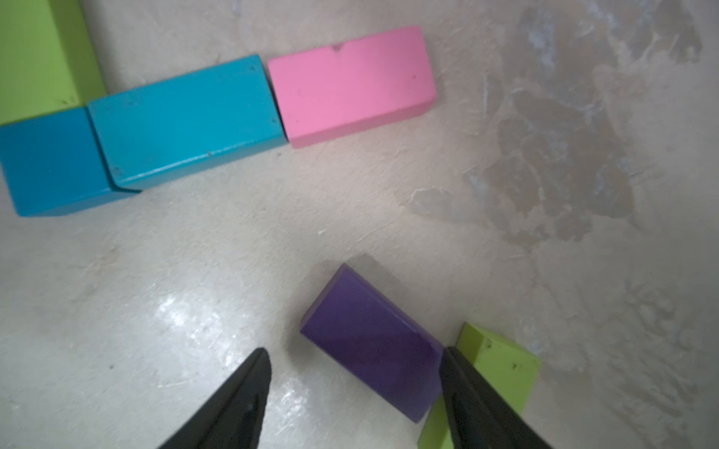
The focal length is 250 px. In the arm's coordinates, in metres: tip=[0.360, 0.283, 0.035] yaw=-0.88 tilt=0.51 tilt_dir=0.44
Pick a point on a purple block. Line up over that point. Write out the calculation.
Purple block: at (373, 346)
Going straight down, the gripper lands at: (355, 361)
Error right in the picture: about 0.007 m
Error up in the picture: about 0.006 m
Picture right, in the arm's axes = (cos(yaw), sin(yaw)) = (cos(-0.88), sin(-0.88)) = (0.637, -0.771)
Picture up, in the arm's axes = (-sin(yaw), cos(yaw)) = (0.771, 0.637)
Move = error right * picture right + error up * picture up = 0.007 * (0.637, -0.771) + 0.006 * (0.771, 0.637) = (0.009, -0.002) m
New position = tip + move = (0.360, 0.283) + (0.009, -0.002) = (0.369, 0.281) m
Distance to move = sqrt(0.009^2 + (-0.002)^2) = 0.009 m
Lined up before moving (within 0.02 m)? 0.009 < 0.02, so yes
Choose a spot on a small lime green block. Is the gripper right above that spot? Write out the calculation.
Small lime green block: at (497, 361)
Going straight down, the gripper lands at: (355, 361)
Error right in the picture: about 0.061 m
Error up in the picture: about -0.002 m
Picture right, in the arm's axes = (cos(yaw), sin(yaw)) = (cos(-0.88), sin(-0.88)) = (0.637, -0.771)
Picture up, in the arm's axes = (-sin(yaw), cos(yaw)) = (0.771, 0.637)
Move = error right * picture right + error up * picture up = 0.061 * (0.637, -0.771) + (-0.002) * (0.771, 0.637) = (0.037, -0.048) m
New position = tip + move = (0.360, 0.283) + (0.037, -0.048) = (0.397, 0.235) m
Distance to move = sqrt(0.037^2 + (-0.048)^2) = 0.061 m
Lined up (within 0.02 m)? 0.061 >= 0.02, so no
